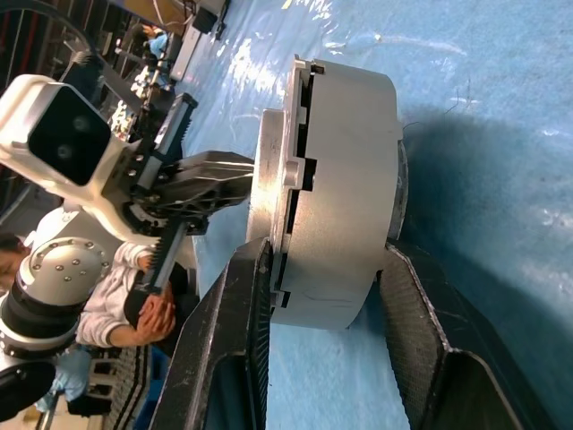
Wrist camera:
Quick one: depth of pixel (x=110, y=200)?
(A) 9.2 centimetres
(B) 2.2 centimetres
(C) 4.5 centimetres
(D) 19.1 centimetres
D

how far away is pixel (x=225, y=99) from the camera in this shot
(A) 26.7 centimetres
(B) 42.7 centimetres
B

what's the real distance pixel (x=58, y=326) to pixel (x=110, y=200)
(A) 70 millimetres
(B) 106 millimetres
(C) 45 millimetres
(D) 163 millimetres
D

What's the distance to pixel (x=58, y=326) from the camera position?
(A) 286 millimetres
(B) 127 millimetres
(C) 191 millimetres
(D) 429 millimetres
A

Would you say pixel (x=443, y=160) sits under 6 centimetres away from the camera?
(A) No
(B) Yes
A

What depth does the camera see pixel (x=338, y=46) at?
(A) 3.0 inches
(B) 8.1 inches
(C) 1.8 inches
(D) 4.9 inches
B

